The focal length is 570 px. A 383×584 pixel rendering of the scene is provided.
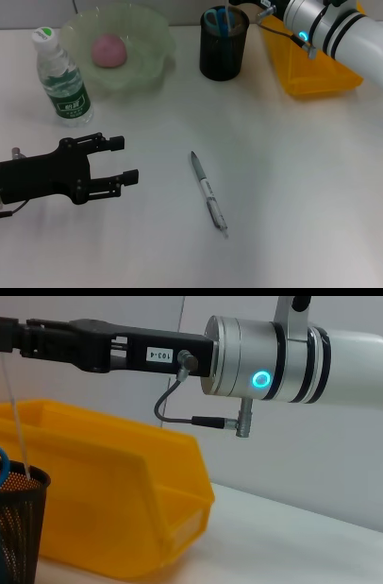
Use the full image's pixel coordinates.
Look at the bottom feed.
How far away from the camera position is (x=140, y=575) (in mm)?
502

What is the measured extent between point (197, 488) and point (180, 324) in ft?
1.27

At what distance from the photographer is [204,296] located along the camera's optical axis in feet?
2.92

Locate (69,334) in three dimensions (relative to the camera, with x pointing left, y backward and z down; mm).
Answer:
(82, -393, -70)

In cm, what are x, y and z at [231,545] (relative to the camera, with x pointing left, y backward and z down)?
(-4.6, -65.1, 12.1)

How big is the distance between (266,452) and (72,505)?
43.8 cm

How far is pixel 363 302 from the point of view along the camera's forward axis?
2.651 ft

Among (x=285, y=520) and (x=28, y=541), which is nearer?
(x=28, y=541)

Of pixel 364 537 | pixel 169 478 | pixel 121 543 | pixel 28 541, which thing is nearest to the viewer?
pixel 28 541

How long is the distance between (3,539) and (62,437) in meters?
0.12

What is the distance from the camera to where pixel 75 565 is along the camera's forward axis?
0.52 meters

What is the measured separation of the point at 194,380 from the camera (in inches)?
35.91

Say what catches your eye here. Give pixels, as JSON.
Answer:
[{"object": "clear ruler", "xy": [17, 419]}]

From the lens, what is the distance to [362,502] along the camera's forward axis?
33.02 inches

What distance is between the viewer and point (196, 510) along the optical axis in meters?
0.56

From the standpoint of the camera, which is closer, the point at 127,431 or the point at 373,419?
the point at 127,431

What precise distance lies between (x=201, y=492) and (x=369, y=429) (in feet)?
1.11

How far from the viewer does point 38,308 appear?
611 millimetres
